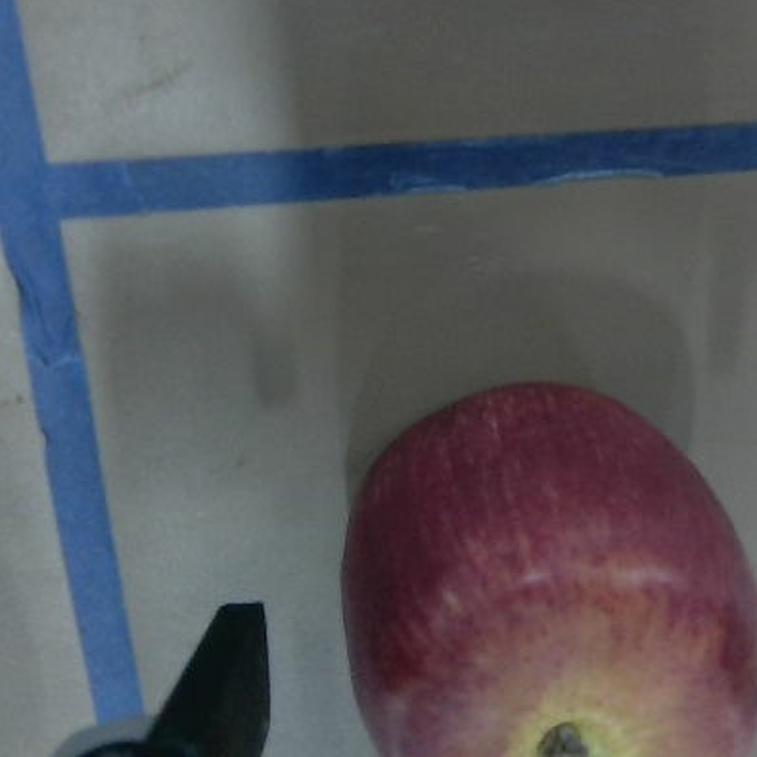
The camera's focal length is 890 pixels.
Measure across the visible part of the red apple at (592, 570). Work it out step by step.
True size ≈ 7.0 cm
Endpoints: (344, 570), (748, 570)
Size in the image = 748 - 344 = 404 px
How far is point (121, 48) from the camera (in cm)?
15.1
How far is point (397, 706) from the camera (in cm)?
13.8
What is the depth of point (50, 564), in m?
0.18
